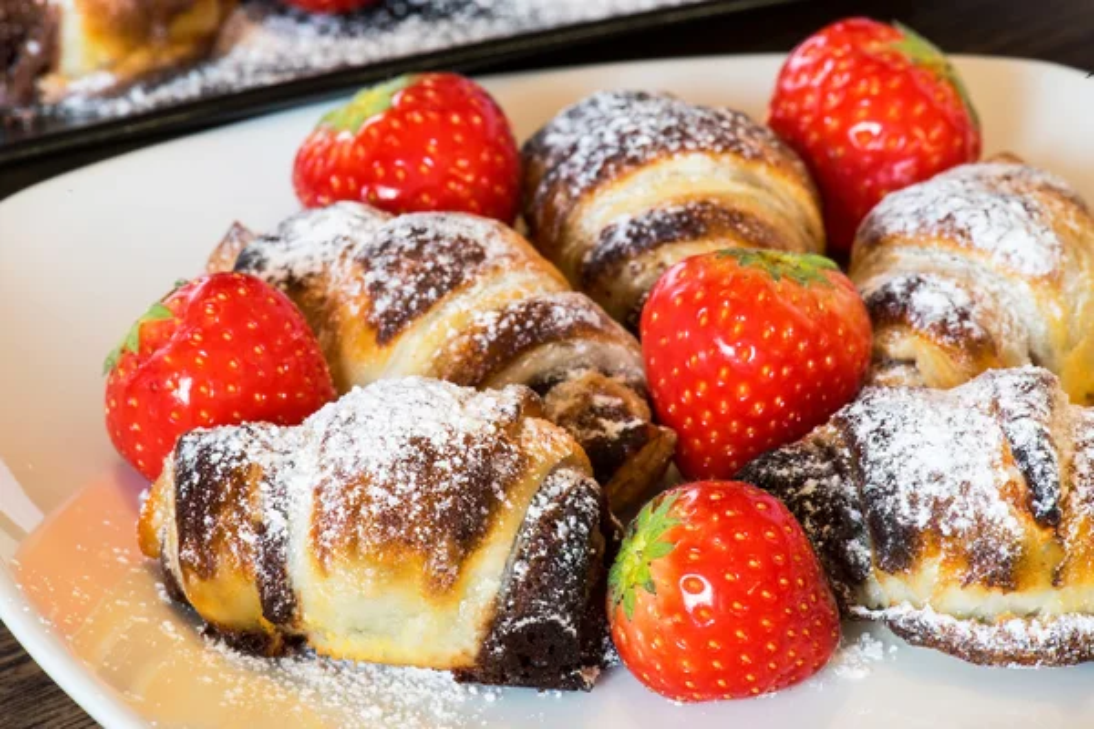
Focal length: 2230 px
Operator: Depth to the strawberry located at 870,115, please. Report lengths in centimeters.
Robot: 43.9 centimeters
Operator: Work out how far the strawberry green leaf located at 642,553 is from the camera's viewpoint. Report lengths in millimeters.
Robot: 326 millimeters
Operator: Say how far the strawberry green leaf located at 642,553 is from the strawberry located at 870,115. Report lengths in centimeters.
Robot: 14.5 centimeters
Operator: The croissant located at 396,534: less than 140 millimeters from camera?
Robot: no
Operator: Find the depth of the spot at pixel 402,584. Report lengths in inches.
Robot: 12.9 inches
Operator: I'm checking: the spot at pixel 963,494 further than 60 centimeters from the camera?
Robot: no
